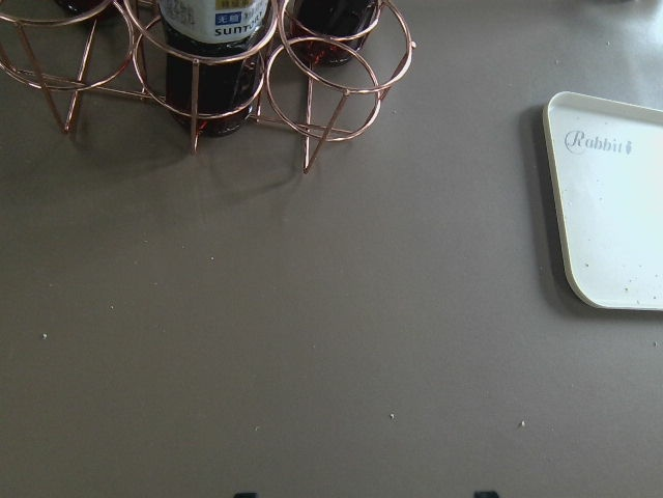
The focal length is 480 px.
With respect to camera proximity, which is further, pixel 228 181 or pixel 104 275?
pixel 228 181

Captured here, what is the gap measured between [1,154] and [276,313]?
0.221 m

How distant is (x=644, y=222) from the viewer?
1.585ft

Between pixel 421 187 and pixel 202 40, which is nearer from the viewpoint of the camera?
pixel 202 40

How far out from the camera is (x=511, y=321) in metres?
0.410

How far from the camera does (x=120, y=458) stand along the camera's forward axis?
0.303 m

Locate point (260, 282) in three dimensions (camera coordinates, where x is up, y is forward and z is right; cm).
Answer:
(-2.3, 35.9, -5.3)

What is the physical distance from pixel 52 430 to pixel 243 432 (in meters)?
0.118

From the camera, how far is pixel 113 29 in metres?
0.382

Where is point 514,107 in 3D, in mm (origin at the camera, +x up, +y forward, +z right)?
(144, 479, 181)

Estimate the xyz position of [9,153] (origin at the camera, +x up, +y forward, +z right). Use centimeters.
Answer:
(6.9, 33.4, -22.5)

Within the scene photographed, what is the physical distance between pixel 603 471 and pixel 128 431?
37.0 cm

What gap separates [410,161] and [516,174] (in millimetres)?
109

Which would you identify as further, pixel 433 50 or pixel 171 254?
pixel 433 50

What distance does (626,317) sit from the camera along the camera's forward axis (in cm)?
44.6

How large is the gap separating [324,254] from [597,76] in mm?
384

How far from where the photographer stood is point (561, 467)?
38.6 cm

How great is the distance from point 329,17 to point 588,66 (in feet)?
1.075

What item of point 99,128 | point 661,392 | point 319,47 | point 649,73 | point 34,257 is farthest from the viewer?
point 649,73

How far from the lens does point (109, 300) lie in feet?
1.071

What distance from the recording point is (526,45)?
0.510 m

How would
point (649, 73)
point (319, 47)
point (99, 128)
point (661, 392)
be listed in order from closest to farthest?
1. point (99, 128)
2. point (319, 47)
3. point (661, 392)
4. point (649, 73)

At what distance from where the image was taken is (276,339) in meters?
0.350
